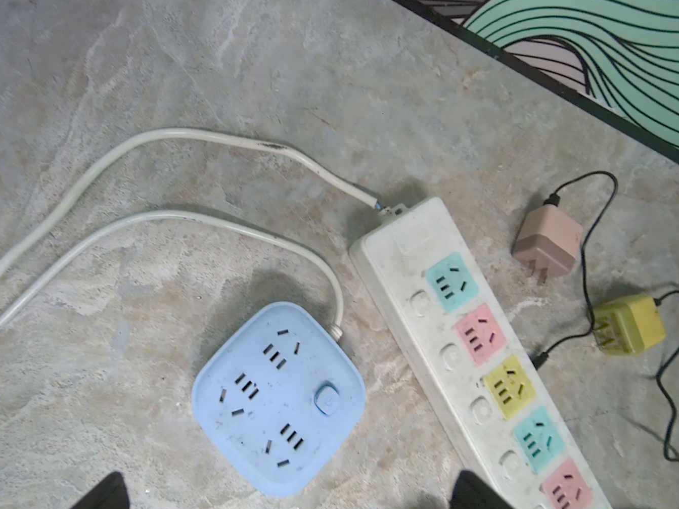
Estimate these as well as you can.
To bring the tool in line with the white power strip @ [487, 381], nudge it right.
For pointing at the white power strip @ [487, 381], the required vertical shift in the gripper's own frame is down.
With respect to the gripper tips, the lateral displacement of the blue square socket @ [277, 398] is 0.8 cm left.
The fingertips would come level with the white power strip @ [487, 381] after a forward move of 13.4 cm.
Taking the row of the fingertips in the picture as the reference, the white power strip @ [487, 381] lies above it.
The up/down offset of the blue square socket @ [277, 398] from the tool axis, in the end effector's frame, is 6.8 cm down.
